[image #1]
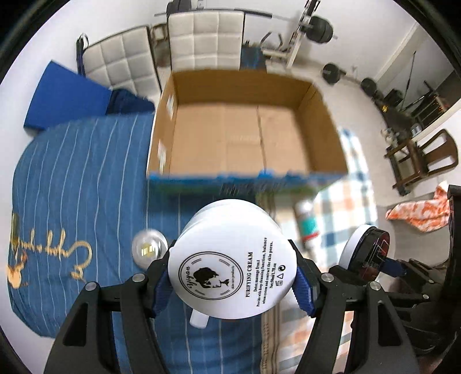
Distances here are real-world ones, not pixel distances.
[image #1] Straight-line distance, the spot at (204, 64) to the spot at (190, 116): 65.5 cm.
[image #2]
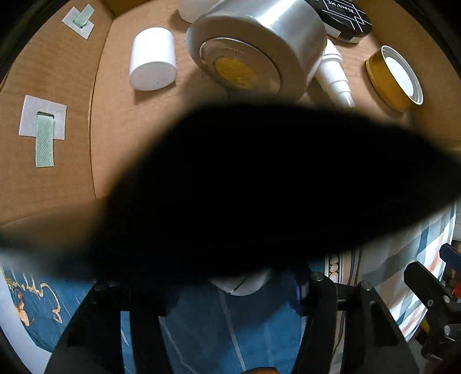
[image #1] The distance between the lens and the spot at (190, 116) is 38.2 cm.
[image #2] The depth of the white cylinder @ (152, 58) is 7.3 cm.
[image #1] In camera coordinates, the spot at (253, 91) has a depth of 35.7 cm.
